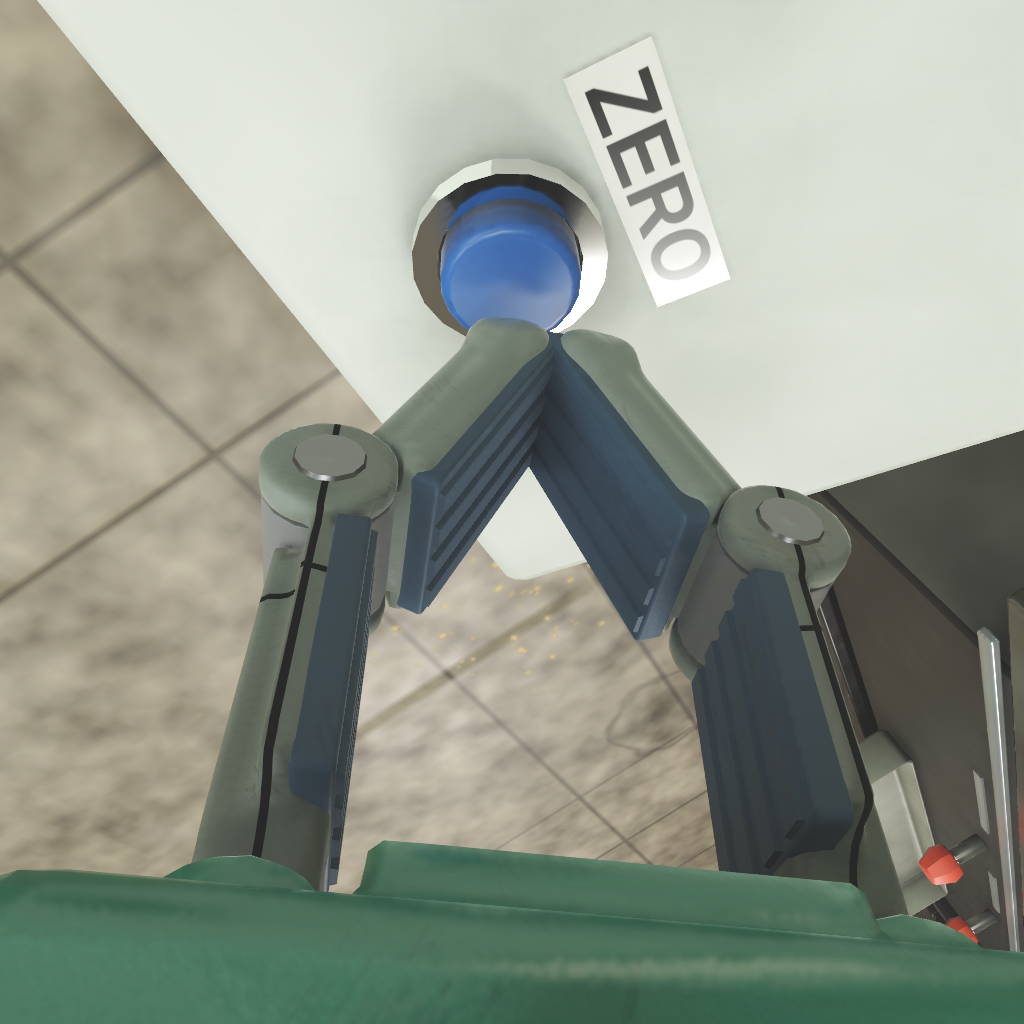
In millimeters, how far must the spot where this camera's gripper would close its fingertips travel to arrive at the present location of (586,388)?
13

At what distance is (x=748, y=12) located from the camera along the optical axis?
123mm

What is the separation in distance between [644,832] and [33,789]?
1369mm

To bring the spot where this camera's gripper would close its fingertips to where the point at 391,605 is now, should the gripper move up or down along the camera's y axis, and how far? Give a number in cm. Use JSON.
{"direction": "down", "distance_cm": 2.5}

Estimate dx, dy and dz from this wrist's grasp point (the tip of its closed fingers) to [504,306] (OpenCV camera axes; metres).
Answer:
(-0.006, -0.022, 0.019)

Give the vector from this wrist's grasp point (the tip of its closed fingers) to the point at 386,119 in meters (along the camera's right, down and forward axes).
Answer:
(-0.024, -0.048, 0.007)

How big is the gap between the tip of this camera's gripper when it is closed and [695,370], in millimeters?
59

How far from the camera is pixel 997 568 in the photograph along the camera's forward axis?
536mm

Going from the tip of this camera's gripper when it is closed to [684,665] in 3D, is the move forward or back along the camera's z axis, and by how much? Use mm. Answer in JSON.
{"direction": "back", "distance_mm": 19}

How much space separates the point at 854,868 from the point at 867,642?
767 mm

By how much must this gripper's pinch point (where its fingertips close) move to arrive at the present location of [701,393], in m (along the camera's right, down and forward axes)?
(0.035, -0.011, 0.051)

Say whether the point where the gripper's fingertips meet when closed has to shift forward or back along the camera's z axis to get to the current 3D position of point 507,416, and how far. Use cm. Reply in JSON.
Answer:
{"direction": "back", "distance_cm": 1.7}

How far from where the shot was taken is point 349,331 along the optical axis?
6.43 inches

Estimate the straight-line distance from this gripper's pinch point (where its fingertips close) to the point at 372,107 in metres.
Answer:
0.056

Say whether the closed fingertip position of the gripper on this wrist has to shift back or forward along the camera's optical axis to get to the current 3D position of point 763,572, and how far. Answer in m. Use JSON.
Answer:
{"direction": "back", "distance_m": 0.035}

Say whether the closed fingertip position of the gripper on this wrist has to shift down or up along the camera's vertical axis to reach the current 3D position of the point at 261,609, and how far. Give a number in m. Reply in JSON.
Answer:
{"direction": "down", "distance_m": 0.023}

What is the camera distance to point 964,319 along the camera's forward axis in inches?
6.50

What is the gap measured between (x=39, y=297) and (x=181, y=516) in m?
0.316

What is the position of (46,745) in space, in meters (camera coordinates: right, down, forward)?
(-0.676, 0.339, 1.235)

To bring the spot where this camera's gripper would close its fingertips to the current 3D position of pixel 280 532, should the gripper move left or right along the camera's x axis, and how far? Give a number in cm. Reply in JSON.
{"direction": "left", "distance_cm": 2.9}
